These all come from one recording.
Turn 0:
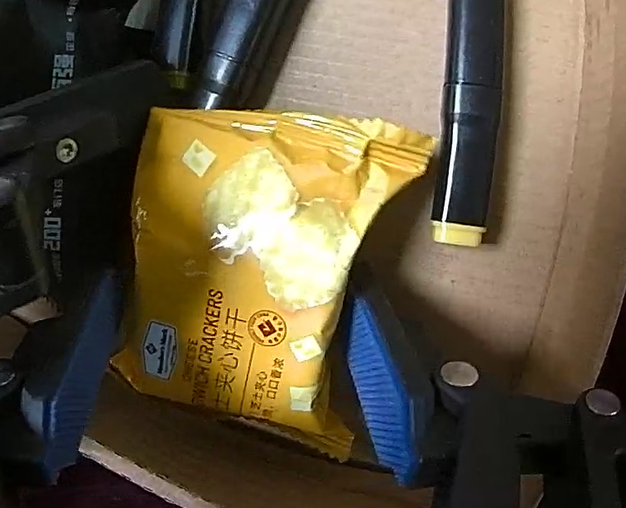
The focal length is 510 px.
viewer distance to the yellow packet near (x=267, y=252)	4.1 inches
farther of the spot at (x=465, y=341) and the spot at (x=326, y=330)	the spot at (x=465, y=341)
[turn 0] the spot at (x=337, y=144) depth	4.2 inches
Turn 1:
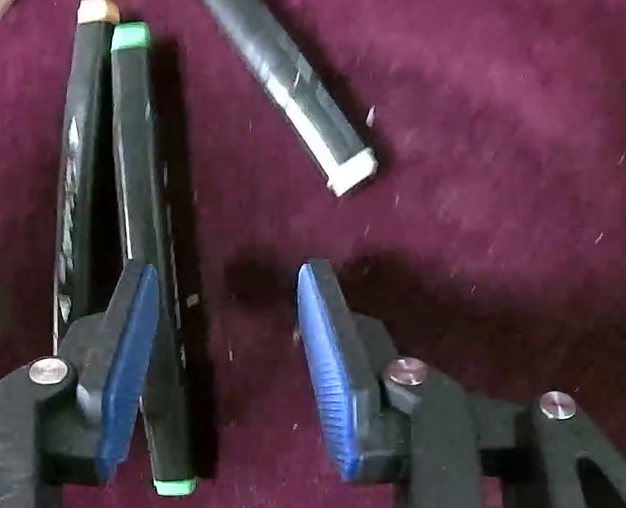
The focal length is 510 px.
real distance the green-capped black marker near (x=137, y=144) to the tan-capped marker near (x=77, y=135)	0.9 inches
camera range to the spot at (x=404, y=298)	5.5 inches
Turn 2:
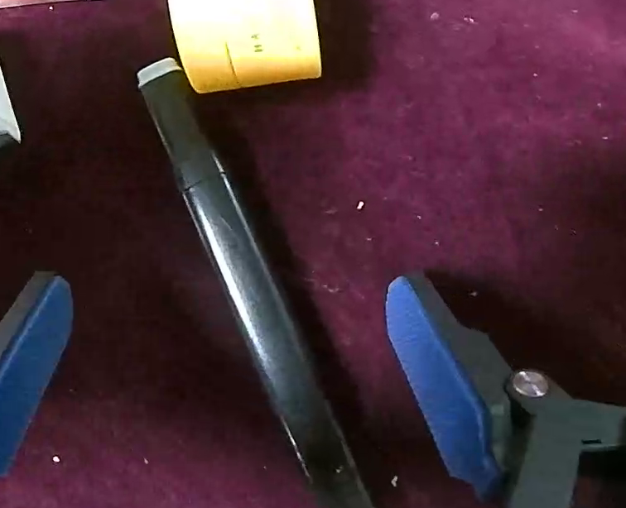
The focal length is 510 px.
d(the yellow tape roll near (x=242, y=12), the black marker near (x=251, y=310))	2.7 inches
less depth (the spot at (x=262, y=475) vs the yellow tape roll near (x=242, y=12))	the yellow tape roll near (x=242, y=12)
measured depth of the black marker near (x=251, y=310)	4.8 inches
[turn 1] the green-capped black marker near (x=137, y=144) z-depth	5.5 inches
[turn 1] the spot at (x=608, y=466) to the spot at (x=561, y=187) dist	3.3 inches
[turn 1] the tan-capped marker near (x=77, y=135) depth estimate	5.7 inches
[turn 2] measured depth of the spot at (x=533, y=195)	5.2 inches
